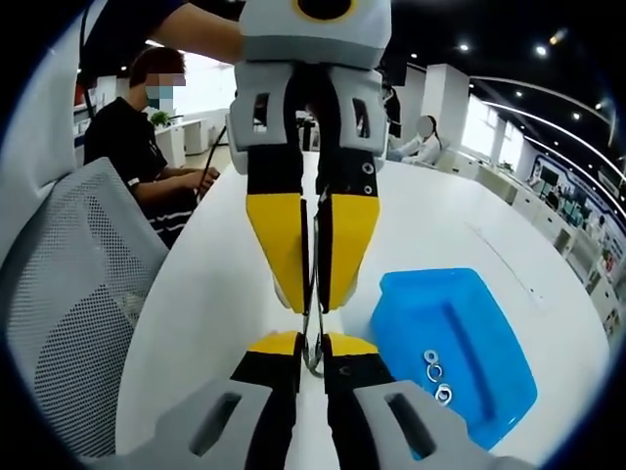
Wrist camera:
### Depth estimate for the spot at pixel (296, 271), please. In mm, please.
roughly 77mm

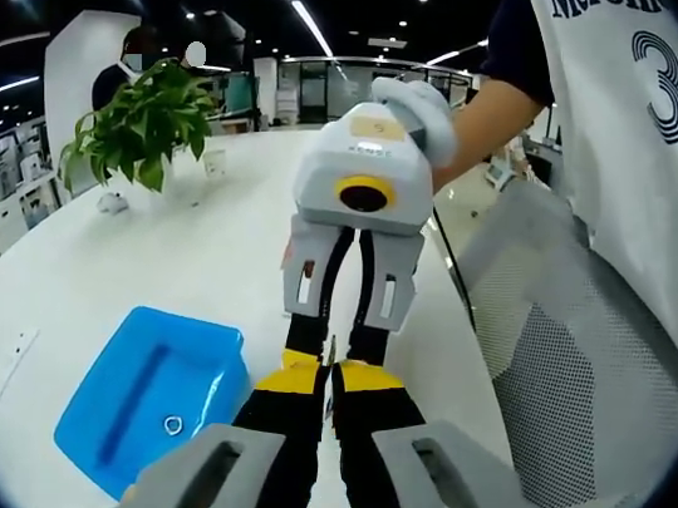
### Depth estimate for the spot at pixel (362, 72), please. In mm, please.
roughly 5120mm

